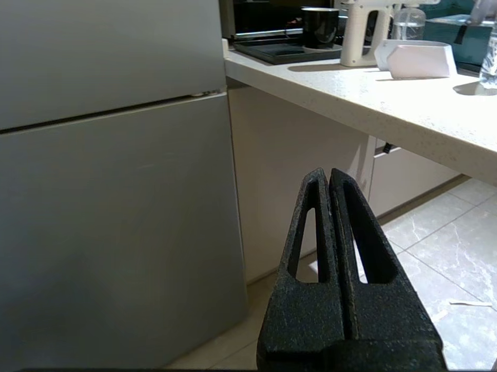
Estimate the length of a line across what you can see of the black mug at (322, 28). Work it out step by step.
Real span ~ 8.2 cm
Opposite edges: (303, 28), (337, 28)
Span in the image = 337 - 303 = 34 px
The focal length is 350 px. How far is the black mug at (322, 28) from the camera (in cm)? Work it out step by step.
Depth = focal length * real span / span in the image = 350 * 8.2 / 34 = 84.4 cm
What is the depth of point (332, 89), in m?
0.592
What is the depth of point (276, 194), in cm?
112.4
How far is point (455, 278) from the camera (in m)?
1.364
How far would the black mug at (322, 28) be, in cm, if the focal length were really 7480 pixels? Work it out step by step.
Depth = focal length * real span / span in the image = 7480 * 8.2 / 34 = 1804.0 cm
